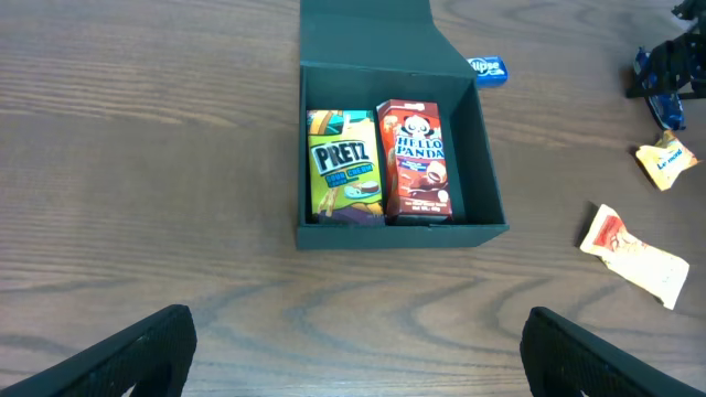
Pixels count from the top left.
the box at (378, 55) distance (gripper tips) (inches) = 14.9
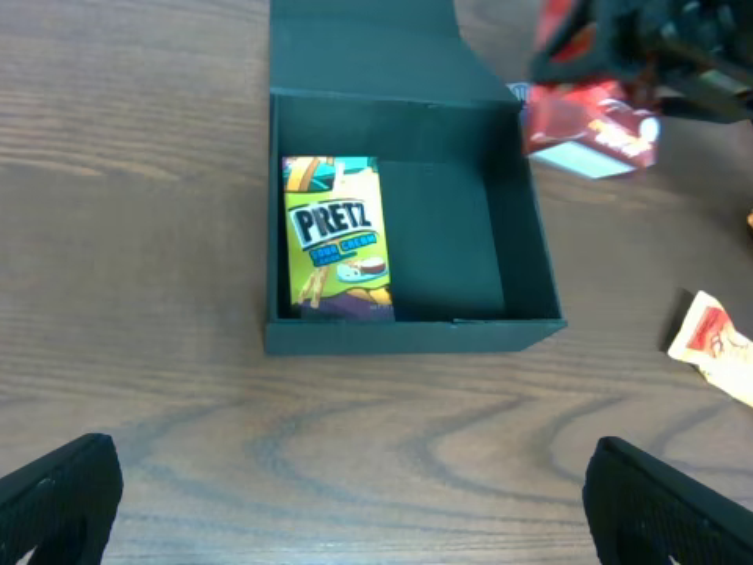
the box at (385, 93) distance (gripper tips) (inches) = 13.7
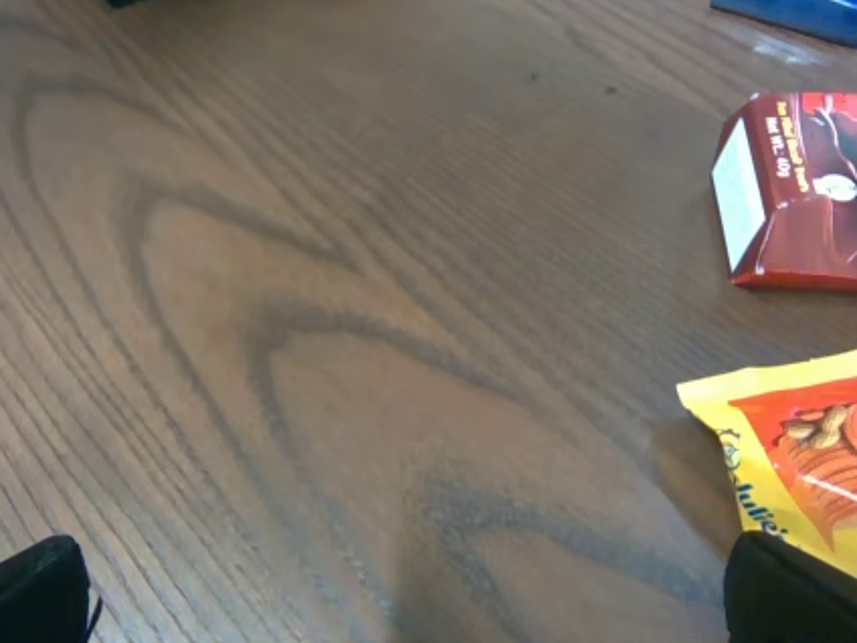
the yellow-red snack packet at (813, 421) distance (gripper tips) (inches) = 5.9
